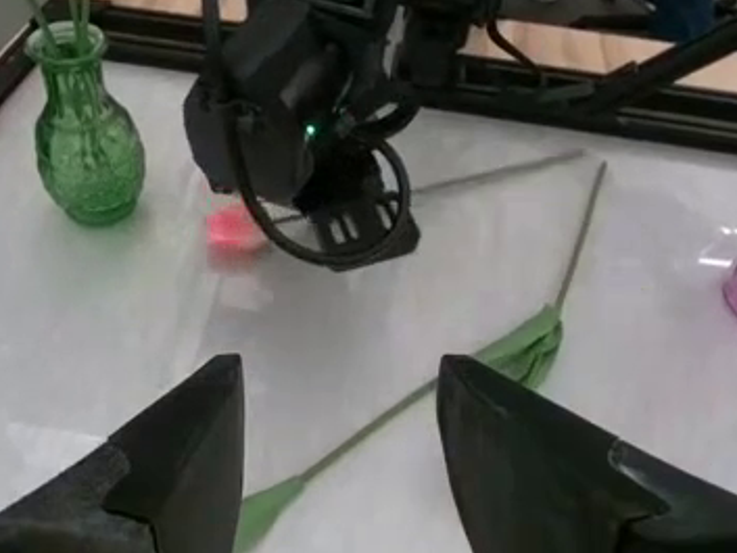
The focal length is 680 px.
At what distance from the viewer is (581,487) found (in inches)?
2.69

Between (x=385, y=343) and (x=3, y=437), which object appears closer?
(x=3, y=437)

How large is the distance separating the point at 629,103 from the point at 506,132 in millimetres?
106

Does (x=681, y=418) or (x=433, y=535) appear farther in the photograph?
(x=681, y=418)

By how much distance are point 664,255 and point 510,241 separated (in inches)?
4.48

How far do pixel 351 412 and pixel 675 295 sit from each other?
0.831 feet

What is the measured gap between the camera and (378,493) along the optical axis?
0.372 meters

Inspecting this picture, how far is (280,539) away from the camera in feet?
1.139

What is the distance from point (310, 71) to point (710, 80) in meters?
0.536

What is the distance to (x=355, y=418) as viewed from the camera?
401 millimetres

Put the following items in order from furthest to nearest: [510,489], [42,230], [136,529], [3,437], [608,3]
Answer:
1. [608,3]
2. [42,230]
3. [3,437]
4. [510,489]
5. [136,529]

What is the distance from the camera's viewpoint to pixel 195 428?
76 mm

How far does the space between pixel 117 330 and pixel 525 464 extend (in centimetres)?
38.2

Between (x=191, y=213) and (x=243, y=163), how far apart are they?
0.197m

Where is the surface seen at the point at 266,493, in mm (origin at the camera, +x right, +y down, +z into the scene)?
(-55, 114, 352)

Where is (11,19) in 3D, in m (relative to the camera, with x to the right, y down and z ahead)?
(-1.256, -0.907, 2.223)

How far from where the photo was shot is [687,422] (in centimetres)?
43.3

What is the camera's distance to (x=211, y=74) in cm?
27.9

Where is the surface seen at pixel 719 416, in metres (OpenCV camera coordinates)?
(0.210, 0.085, 0.440)

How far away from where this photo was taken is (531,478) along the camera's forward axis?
7.8 centimetres

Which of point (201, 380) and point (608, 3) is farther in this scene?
point (608, 3)

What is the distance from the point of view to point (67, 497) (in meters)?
0.059

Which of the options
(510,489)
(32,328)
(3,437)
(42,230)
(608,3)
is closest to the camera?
(510,489)
